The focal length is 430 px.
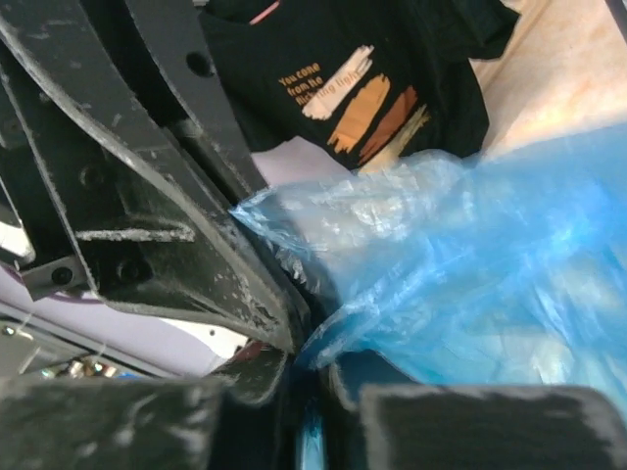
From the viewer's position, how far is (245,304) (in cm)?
9.7

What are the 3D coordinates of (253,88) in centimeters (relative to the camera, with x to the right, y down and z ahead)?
(-9.8, -23.9, 69.5)

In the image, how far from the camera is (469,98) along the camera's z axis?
1.928ft

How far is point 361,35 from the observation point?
56.1 cm

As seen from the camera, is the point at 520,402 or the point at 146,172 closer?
the point at 520,402

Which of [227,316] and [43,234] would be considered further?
[43,234]

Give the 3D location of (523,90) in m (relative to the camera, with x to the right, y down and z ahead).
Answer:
(0.318, -0.218, 0.629)

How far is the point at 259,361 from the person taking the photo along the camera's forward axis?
0.085 meters

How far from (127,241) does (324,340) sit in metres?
0.074

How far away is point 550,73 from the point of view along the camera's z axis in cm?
60.6

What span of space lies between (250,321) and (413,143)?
63.5 cm

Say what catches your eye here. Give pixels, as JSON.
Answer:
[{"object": "bag", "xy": [535, 273]}]

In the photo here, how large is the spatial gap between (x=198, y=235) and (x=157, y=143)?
0.024 meters

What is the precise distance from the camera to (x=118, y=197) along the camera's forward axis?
0.129 metres

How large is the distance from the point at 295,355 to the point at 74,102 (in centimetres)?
7.7

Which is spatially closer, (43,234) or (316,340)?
(316,340)

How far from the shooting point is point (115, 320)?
0.827m

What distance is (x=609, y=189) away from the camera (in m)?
0.139
